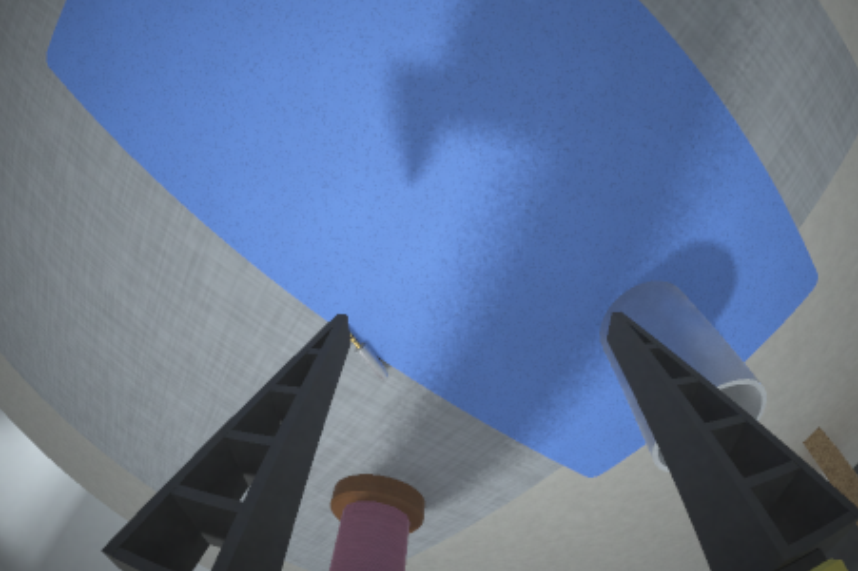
To center on the spot at (366,434), the arm must translate left.
Taken left-right from the claw, the spot at (697,318) is located 12.7 cm to the right.
For alignment with the plug at (370,358), the direction of travel is left.
Seen from the wrist camera, the spot at (366,434) sits off the gripper axis vertically, at 17.5 cm down.
